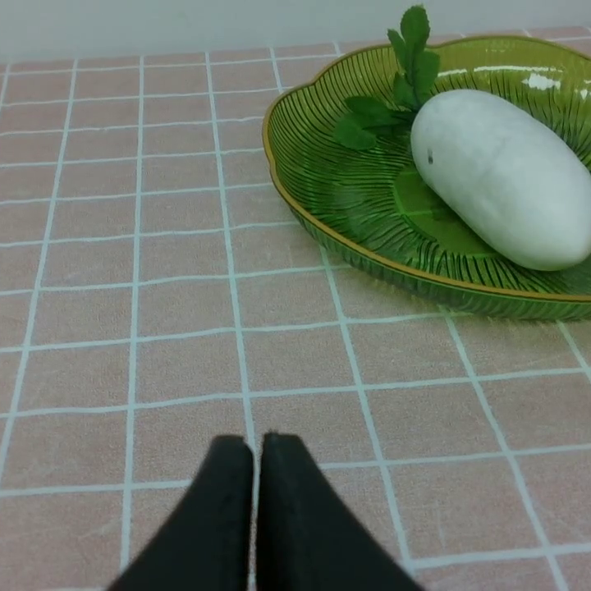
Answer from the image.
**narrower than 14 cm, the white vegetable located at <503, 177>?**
yes

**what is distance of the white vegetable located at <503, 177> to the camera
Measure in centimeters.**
34.4 cm

